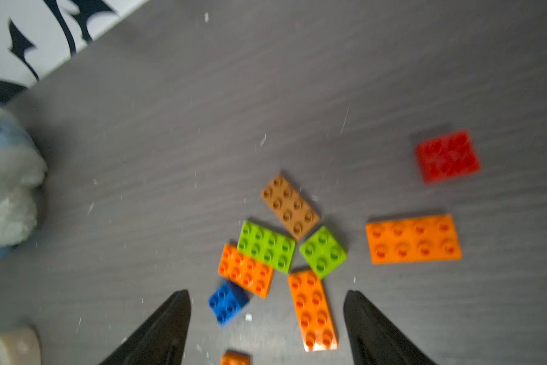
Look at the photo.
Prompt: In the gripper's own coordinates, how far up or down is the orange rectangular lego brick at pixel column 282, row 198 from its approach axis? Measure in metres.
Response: 0.025 metres down

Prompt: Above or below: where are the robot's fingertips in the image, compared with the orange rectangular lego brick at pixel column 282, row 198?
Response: below

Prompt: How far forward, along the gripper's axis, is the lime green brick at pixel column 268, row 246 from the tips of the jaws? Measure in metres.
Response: 0.109 metres

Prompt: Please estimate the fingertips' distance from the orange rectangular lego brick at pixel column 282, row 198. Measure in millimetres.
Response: 132 millimetres

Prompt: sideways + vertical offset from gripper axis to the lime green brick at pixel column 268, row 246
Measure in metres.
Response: 0.009 metres left; 0.070 metres down

